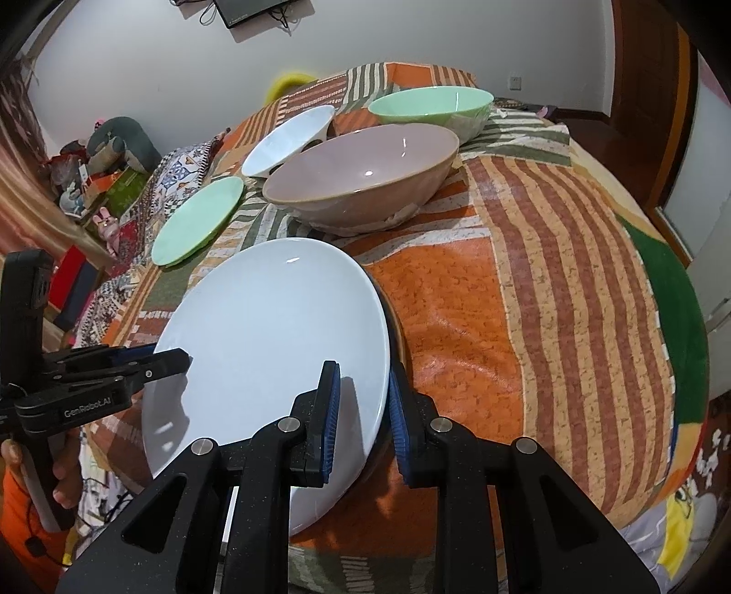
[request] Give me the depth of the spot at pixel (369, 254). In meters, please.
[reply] 0.194 m
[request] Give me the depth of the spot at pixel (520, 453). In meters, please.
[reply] 0.060 m
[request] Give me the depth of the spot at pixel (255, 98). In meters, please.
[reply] 1.142 m
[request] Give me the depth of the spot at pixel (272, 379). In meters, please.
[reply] 0.153 m
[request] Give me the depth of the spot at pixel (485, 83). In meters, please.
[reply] 1.122 m
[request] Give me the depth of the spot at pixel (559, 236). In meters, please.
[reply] 0.145 m
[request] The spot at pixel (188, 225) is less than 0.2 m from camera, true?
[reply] Nope
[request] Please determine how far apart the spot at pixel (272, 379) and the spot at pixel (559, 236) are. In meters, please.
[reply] 0.199 m
